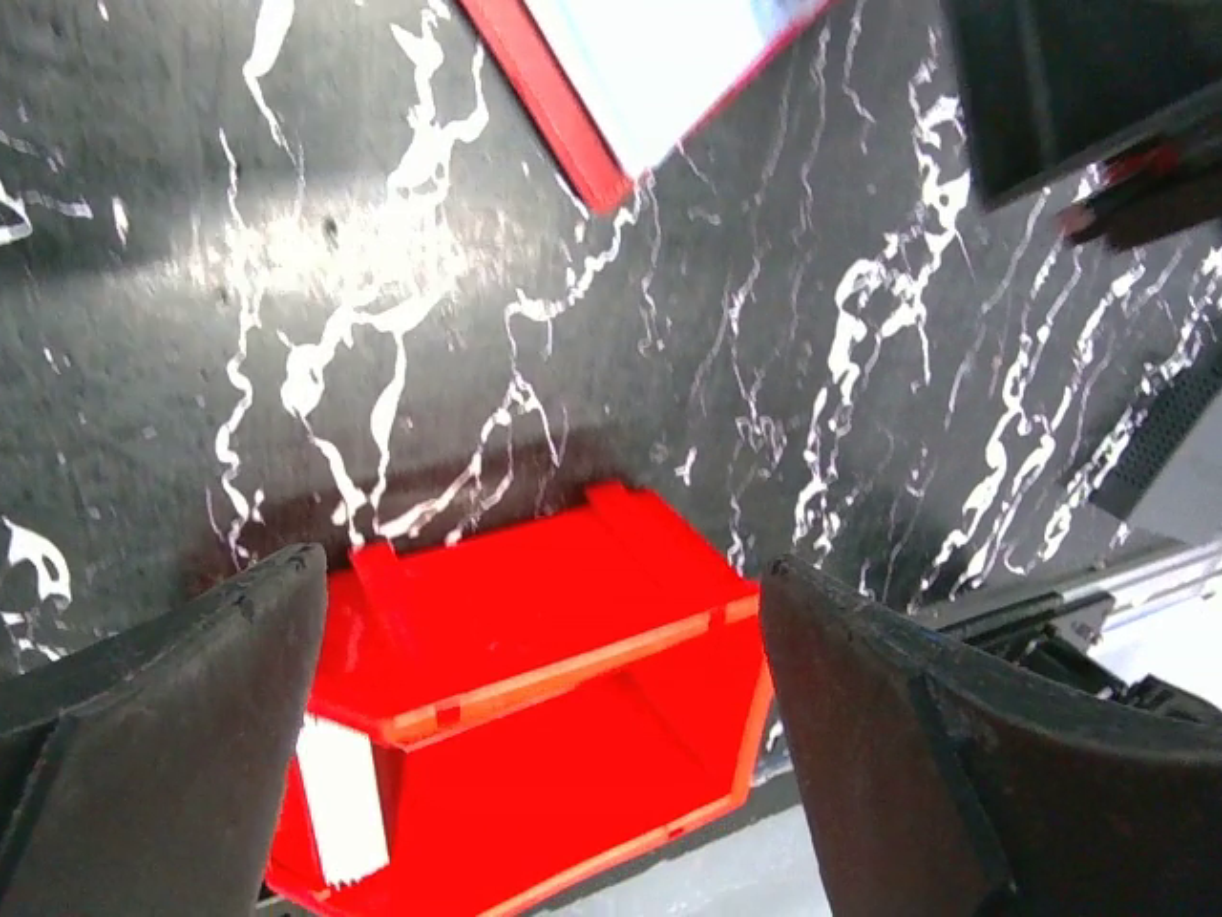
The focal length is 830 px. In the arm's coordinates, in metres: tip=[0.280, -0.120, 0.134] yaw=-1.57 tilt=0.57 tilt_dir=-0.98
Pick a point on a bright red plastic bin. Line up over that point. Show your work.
Bright red plastic bin: pixel (547, 673)
Where the gripper would land: (347, 329)
Error right in the image: about 0.023 m
Error up in the image: about -0.078 m
Image right, in the arm's axes = (cos(yaw), sin(yaw)) = (cos(-1.57), sin(-1.57)) = (0.001, -1.000)
Image up, in the arm's axes = (-sin(yaw), cos(yaw)) = (1.000, 0.001)
Move = error right * image right + error up * image up = 0.023 * (0.001, -1.000) + (-0.078) * (1.000, 0.001) = (-0.078, -0.023) m
Goal = tip + move = (0.280, -0.120) + (-0.078, -0.023) = (0.202, -0.143) m
Distance to move = sqrt((-0.078)^2 + (-0.023)^2) = 0.081 m
Lined up to begin with (within 0.02 m)? 0.081 >= 0.02, so no
